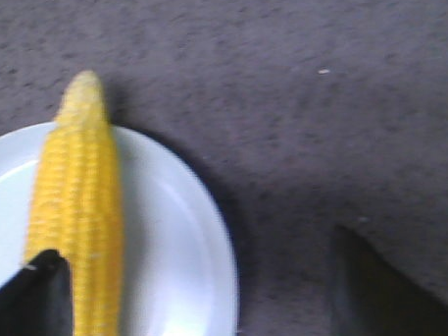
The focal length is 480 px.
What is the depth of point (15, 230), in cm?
26.7
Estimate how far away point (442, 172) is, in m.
0.251
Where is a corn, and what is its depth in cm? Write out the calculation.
Location: (75, 219)
Endpoints: (27, 233), (123, 233)
Size in the image = 123 − 27 = 96 px
True size ≈ 4.3 cm
Distance = focal length × true size / size in the image = 480 × 4.3 / 96 = 21.5 cm
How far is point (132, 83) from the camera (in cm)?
28.0
